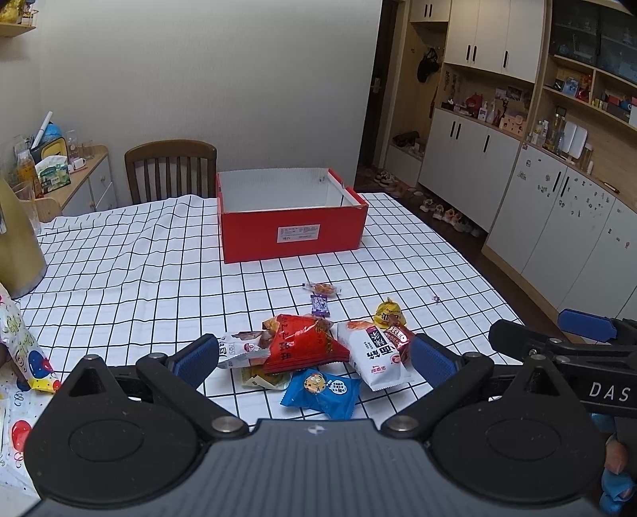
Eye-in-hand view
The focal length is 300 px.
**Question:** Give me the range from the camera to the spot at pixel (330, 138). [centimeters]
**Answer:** 142.3cm.

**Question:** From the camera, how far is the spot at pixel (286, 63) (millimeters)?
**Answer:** 1105mm.

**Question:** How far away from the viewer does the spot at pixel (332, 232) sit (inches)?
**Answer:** 22.5in.

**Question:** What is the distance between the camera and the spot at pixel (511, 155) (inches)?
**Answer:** 67.4in.

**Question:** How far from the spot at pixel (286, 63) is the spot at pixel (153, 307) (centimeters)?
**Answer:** 119.2cm.

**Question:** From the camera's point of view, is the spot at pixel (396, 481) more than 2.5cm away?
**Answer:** Yep.

